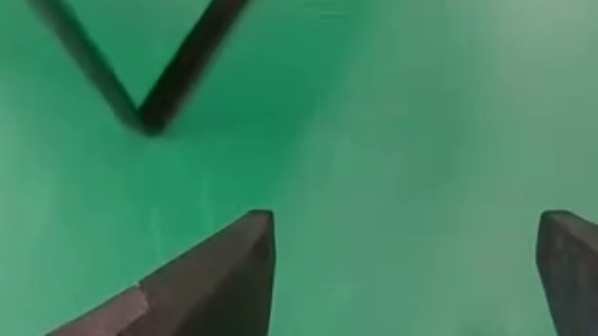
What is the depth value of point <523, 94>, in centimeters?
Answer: Looks like 18.4 centimeters.
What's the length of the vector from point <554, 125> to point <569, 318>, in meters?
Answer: I'd say 0.101 meters.
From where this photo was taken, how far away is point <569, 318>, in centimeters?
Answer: It's about 9.2 centimeters away.
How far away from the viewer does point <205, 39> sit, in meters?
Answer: Somewhere near 0.207 meters.
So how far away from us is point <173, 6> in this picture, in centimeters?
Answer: About 21.5 centimeters from the camera.
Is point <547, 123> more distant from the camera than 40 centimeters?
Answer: Nope
